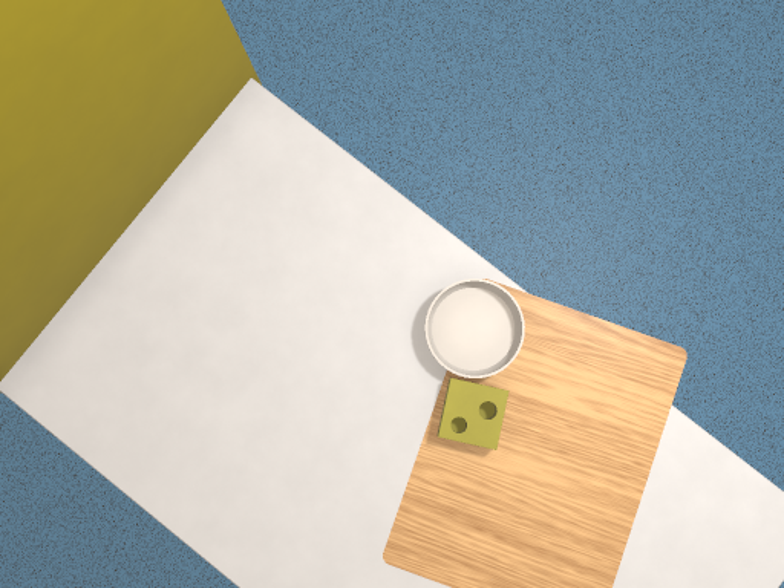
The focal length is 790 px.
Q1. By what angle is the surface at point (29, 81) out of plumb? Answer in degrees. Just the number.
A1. 0

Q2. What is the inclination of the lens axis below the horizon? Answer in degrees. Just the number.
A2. 85

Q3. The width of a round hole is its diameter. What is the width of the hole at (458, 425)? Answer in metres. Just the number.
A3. 0.02

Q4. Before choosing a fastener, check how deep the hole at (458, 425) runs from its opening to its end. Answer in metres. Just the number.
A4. 0.02

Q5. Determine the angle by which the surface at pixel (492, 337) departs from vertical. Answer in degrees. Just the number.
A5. 90

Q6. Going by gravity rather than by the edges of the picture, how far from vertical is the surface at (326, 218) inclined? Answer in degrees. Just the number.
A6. 90

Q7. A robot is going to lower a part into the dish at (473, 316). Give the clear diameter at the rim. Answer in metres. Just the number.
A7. 0.13

